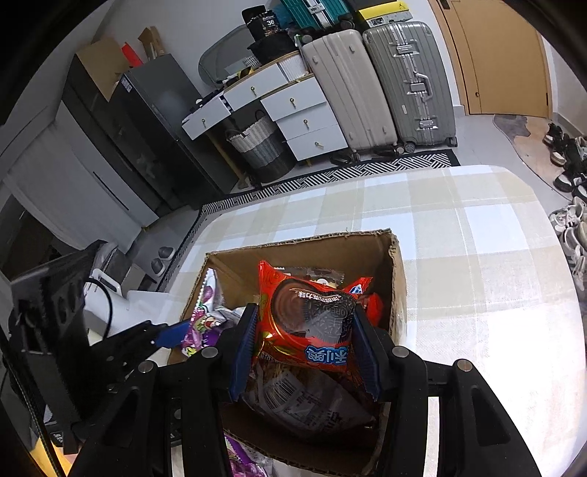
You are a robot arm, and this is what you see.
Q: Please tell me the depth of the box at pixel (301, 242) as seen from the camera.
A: about 19.5 centimeters
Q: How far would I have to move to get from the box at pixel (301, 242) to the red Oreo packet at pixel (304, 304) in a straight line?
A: about 8.0 centimeters
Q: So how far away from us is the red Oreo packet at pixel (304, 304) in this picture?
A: about 12.5 centimeters
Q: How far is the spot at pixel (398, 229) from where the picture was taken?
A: about 30.1 centimeters
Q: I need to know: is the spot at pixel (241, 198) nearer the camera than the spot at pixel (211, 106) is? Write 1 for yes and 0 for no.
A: 0
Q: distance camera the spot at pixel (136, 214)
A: about 270.7 centimeters
